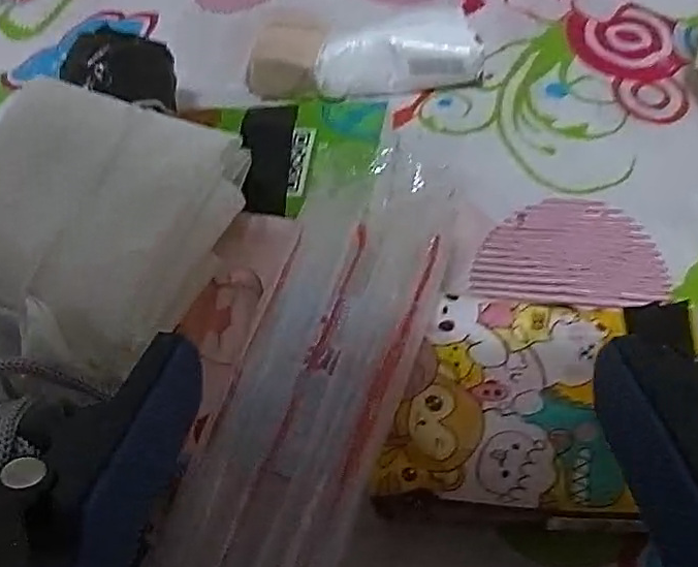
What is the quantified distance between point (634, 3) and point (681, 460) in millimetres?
236

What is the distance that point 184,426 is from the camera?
10.6 centimetres

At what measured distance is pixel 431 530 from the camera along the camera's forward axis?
0.140 m

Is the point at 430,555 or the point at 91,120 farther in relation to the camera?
the point at 91,120

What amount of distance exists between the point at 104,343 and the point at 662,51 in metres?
0.227

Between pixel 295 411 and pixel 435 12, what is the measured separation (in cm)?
16.7

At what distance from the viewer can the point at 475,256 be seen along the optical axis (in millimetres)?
182

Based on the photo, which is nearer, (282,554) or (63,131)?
(282,554)

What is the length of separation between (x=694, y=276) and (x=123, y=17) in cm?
29.8

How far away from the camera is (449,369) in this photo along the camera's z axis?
0.449 ft

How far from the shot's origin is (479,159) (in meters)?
0.202

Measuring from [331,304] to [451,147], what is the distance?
0.101 metres

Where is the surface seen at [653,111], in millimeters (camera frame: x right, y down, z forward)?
(109, -59, 204)

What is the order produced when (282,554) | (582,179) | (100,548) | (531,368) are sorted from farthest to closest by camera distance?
(582,179) → (531,368) → (282,554) → (100,548)

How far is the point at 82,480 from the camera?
0.076m

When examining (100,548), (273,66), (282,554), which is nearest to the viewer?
(100,548)

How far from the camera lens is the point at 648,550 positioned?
12.6 centimetres

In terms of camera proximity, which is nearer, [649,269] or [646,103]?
[649,269]

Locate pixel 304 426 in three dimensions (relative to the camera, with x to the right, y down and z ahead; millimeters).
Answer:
(-9, 28, 120)

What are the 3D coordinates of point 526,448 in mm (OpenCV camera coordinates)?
(34, 34, 121)

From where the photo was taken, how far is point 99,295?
0.143 metres

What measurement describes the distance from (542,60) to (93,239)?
0.177m

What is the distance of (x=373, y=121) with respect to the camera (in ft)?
0.603
